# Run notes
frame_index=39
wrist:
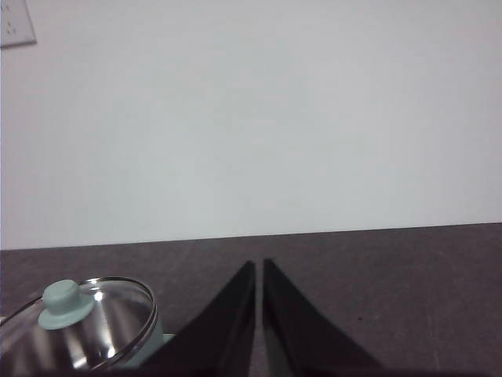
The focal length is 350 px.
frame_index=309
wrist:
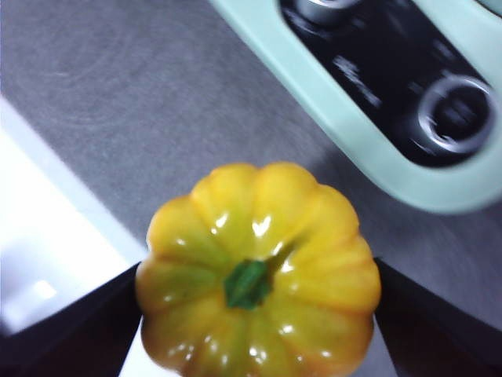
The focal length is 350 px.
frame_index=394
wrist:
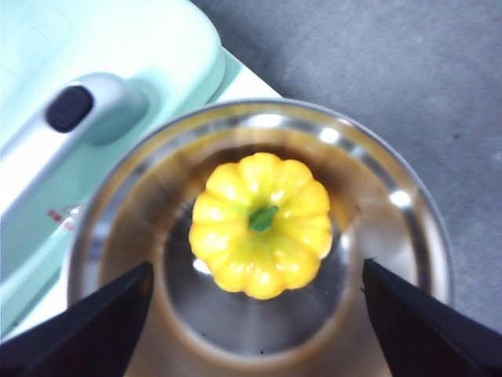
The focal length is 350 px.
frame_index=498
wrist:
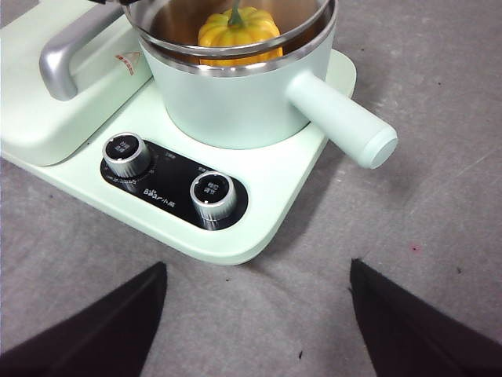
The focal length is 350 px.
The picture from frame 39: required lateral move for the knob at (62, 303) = left
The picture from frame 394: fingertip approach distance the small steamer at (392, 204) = 34 mm
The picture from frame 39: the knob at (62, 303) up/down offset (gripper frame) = down 140 mm
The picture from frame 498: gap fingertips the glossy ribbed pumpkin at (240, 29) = 252 mm
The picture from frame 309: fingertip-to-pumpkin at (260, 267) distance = 33 mm
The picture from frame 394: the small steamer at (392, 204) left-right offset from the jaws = right 57 mm
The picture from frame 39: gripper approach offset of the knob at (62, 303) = 156 mm
